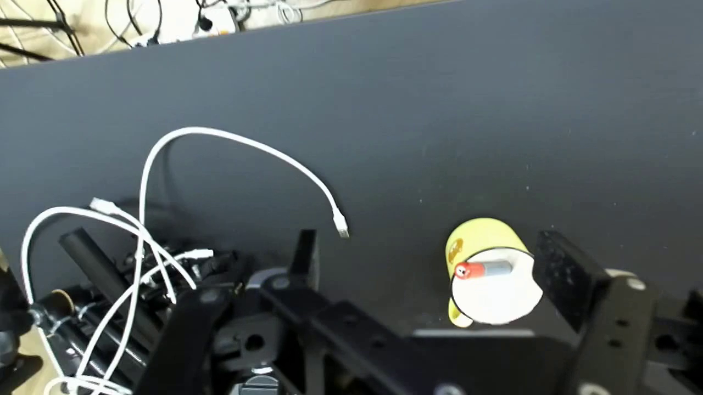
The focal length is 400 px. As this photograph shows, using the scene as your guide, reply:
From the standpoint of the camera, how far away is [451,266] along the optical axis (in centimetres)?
43.8

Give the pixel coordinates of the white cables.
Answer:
[192, 130]

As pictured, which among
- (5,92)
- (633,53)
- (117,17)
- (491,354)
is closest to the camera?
(491,354)

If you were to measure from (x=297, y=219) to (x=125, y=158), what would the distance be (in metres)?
0.219

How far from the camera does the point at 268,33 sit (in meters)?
0.422

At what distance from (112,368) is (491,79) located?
527mm

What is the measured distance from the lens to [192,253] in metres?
0.498

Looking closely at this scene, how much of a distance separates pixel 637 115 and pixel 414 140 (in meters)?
0.231

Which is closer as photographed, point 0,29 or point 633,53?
point 633,53

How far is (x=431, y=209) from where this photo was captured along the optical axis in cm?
48.1

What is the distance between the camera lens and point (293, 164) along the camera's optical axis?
0.466 meters

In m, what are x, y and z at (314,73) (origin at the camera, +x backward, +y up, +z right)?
(-0.432, 0.136, -0.042)

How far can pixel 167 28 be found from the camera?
1.148 m

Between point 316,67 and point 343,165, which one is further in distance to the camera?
point 343,165

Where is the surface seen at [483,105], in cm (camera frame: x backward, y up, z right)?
(-43.1, 10.1, 13.9)

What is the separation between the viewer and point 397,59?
0.421 meters

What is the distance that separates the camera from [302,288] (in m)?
0.113

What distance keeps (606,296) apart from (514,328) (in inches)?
18.75
